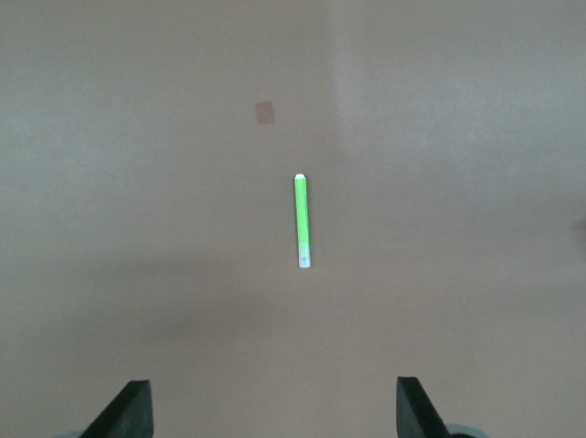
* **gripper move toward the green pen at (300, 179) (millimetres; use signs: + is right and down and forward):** (7, -95, 426)
